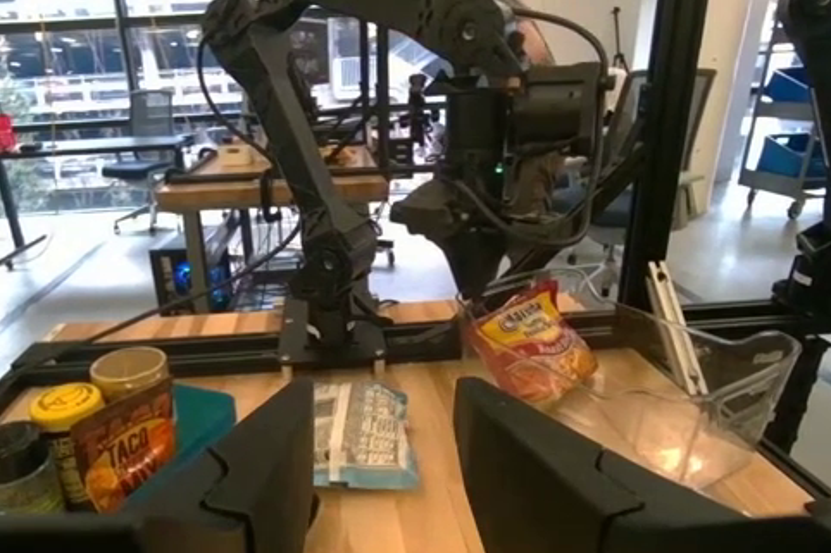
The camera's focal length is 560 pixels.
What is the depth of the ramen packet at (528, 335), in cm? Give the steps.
Physical size ≈ 10.7 cm
Endpoints: (508, 301), (563, 393)
Size in the image = √((563 - 508)² + (393 - 301)²) = 107 px
Depth = focal length × physical size / size in the image = 560 × 10.7 / 107 = 56.0 cm
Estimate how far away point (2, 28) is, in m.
3.973
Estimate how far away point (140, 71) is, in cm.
409.3
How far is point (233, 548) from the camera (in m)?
0.050
